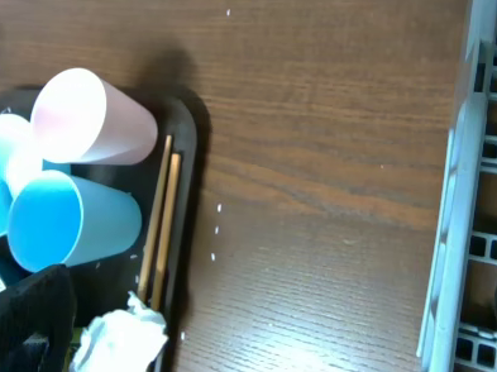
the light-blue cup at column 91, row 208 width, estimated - 6.8 cm
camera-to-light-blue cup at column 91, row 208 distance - 30.9 cm
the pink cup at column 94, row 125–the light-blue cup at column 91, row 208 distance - 6.3 cm
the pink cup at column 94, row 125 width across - 6.8 cm
